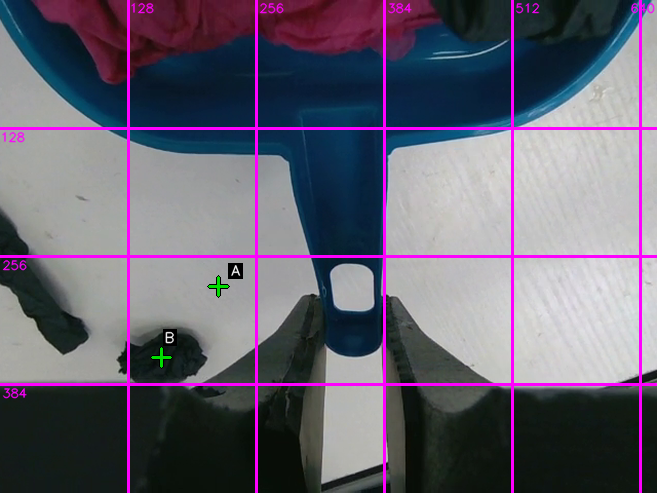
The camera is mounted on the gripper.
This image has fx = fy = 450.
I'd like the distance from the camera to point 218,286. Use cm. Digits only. 27.4
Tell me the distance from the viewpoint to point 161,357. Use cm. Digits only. 28.5
